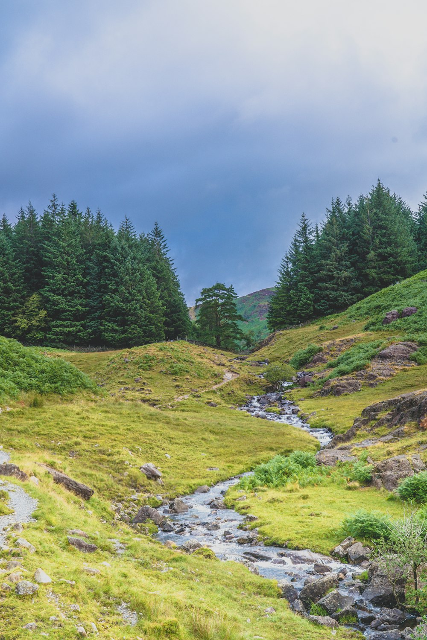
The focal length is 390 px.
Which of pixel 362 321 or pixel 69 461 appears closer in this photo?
pixel 69 461

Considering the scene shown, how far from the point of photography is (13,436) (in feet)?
70.7

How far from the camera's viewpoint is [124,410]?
3216 centimetres

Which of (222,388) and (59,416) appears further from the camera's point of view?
(222,388)

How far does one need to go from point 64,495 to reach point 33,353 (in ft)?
68.3

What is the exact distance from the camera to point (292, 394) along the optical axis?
54969mm

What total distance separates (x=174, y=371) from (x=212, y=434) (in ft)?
81.5

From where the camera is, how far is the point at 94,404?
31594 mm

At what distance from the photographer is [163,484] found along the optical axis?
72.5ft

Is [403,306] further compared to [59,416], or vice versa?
[403,306]

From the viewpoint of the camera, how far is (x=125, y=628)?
729 cm

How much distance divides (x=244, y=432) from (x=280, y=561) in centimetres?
2288

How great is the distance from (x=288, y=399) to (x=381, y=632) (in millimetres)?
44721

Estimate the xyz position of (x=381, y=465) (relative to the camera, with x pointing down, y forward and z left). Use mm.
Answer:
(7718, 20719, -8870)

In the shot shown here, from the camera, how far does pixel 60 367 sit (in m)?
32.6

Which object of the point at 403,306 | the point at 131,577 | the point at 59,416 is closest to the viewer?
the point at 131,577

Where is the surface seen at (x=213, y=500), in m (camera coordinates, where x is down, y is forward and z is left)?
(9.53, 20.67, -0.01)

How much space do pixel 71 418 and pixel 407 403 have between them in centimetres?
2400

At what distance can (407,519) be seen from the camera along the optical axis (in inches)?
406

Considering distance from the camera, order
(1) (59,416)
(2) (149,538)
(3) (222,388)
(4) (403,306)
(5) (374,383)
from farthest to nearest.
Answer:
(4) (403,306) → (3) (222,388) → (5) (374,383) → (1) (59,416) → (2) (149,538)

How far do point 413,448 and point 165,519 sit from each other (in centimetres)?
1432

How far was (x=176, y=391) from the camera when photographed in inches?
2044

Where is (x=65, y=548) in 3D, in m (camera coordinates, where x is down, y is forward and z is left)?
(6.14, 10.53, 3.97)
